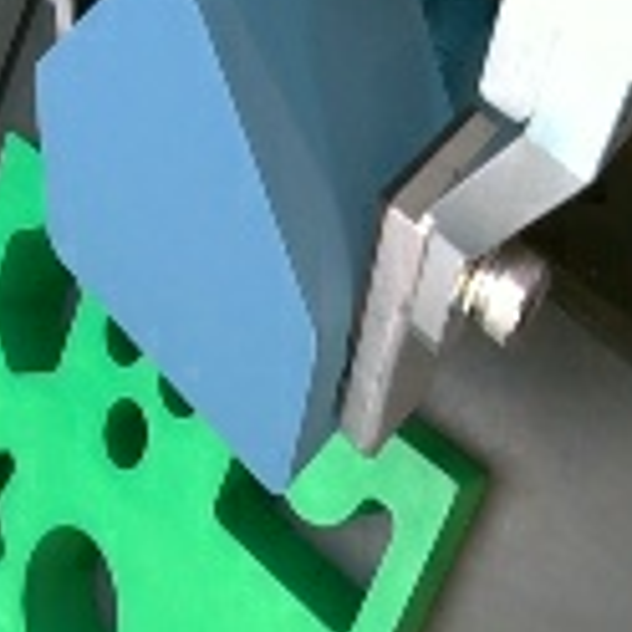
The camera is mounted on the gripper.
From the look of it, the surface at (384,384) is 0.129 metres from the camera.
Subtracting the depth of the surface at (609,313) from that of the surface at (471,614) gives 0.066 metres.
In the real scene, the surface at (609,313) and the surface at (471,614) are separated by 0.110 metres, point to point.
In the depth comparison of the surface at (461,496) and the surface at (89,481), the closer one is the surface at (461,496).
Along the depth axis, the surface at (532,440) lies beyond the surface at (471,12) by 0.126 metres.
